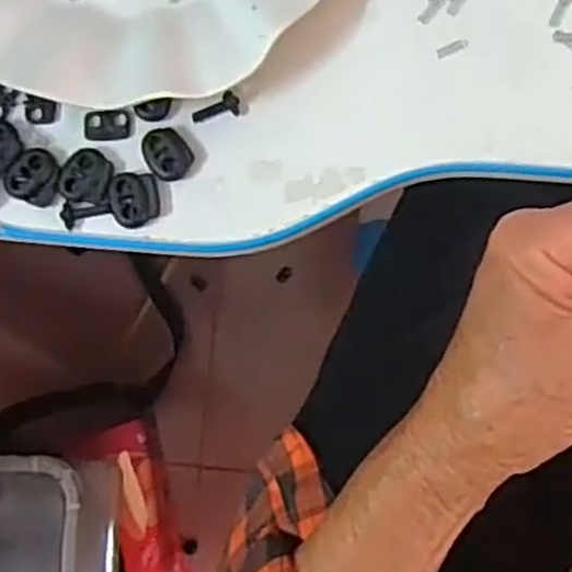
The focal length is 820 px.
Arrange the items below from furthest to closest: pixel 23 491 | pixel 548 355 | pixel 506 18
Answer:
pixel 23 491, pixel 506 18, pixel 548 355

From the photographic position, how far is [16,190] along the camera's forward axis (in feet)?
1.11

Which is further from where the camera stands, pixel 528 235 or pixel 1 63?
pixel 1 63

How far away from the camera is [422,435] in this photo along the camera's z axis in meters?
0.28

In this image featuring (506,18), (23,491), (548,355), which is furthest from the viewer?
(23,491)

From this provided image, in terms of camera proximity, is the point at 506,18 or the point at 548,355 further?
the point at 506,18

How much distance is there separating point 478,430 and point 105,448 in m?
0.62

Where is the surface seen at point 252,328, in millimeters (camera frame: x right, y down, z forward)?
(-36, 48, 976)

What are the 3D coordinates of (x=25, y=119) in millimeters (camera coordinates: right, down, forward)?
(-102, -67, 342)

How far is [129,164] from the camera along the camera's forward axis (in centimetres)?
33.3

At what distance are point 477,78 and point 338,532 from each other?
17.9cm

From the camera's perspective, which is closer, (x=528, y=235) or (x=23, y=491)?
(x=528, y=235)

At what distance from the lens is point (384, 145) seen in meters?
0.32

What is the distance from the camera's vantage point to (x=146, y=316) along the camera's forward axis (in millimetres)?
1010

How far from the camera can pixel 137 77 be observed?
1.042 ft

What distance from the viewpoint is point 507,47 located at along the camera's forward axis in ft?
1.02

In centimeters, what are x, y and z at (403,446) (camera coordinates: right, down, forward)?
(4.1, 5.4, 28.1)

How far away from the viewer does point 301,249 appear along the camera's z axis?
98.2 cm

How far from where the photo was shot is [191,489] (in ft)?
3.30

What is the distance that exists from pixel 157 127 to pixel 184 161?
0.02 m

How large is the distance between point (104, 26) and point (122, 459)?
0.61 metres

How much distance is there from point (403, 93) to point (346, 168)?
1.47 inches

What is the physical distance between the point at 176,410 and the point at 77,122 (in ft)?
2.34
